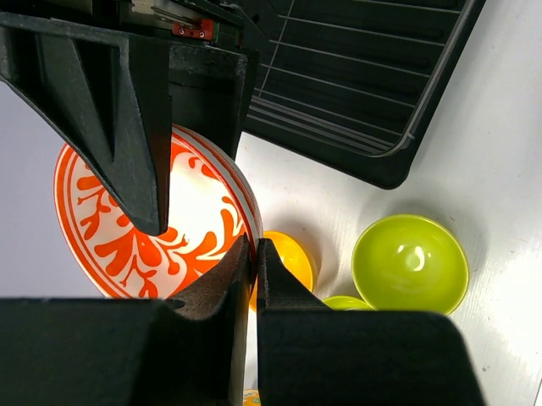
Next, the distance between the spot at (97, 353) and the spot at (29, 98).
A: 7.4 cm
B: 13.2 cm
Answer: B
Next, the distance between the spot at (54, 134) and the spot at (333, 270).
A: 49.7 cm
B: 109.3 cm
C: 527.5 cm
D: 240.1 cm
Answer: A
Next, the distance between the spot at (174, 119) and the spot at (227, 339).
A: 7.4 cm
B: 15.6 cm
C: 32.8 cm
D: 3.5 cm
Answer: B
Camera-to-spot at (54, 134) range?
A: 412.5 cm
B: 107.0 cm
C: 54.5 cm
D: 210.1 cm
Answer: C
